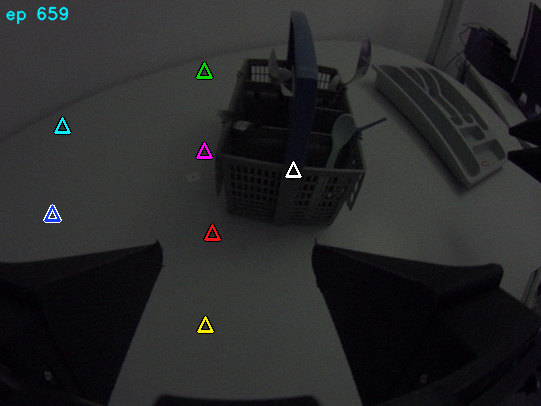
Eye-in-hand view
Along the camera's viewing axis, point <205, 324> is 26.0 cm out.
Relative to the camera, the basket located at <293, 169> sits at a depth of 24.0 cm.
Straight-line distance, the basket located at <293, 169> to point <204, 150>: 21.2 cm.
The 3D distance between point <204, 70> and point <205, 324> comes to 54.7 cm.
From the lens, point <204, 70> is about 54.4 cm away.
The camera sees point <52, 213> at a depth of 30.5 cm.
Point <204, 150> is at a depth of 40.0 cm.
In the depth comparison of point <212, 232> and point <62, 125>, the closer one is point <212, 232>.
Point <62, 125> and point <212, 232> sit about 45.5 cm from each other.
